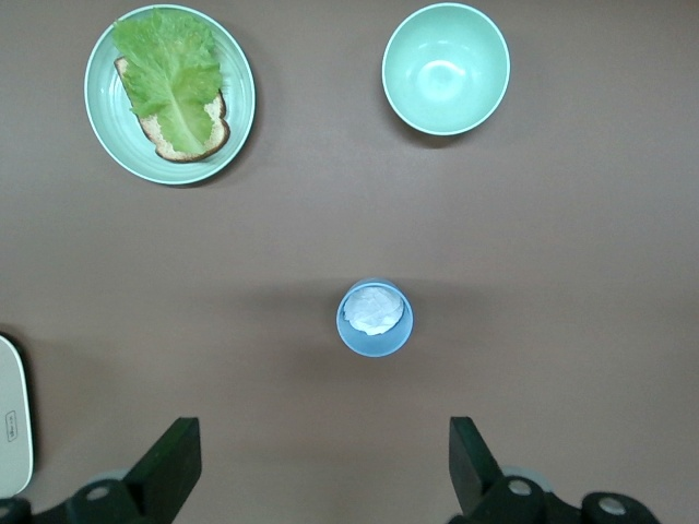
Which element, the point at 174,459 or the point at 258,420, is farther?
the point at 258,420

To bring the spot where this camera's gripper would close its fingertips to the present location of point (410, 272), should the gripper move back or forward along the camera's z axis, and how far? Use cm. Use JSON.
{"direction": "forward", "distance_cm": 37.4}

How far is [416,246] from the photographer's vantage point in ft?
1.748

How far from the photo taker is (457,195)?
0.522 metres

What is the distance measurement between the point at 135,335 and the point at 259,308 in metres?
0.172

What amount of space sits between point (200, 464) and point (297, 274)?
0.398m

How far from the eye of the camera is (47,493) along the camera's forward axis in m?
0.602

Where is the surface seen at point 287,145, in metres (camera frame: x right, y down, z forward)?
(-0.080, -0.148, 0.518)

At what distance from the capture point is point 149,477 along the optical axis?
0.375ft

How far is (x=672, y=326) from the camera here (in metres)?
0.540

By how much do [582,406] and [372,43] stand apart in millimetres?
536

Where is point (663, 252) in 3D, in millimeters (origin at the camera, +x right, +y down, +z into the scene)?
(389, -18, 525)

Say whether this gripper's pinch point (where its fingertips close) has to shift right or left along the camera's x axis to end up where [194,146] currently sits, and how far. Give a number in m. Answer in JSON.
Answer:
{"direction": "left", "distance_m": 0.165}

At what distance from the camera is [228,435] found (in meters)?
0.580

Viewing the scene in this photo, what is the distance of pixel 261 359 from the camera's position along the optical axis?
0.562 meters

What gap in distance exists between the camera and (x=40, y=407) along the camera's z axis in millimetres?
581

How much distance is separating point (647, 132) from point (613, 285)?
0.619 feet

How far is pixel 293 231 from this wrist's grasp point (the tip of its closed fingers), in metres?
0.390

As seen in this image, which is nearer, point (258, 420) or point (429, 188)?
point (429, 188)

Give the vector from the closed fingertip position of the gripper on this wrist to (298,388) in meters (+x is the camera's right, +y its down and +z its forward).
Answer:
(-0.062, 0.100, 0.402)

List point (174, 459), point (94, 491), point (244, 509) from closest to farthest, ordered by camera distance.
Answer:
point (94, 491) < point (174, 459) < point (244, 509)

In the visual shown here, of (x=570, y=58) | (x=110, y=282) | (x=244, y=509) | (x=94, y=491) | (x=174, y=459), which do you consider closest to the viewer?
(x=94, y=491)

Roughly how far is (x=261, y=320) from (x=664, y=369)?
531mm

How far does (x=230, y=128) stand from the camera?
1.670ft

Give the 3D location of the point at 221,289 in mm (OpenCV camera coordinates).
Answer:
(-171, 30, 548)

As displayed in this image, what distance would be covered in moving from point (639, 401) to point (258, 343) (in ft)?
1.676

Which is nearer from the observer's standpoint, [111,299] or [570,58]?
[570,58]
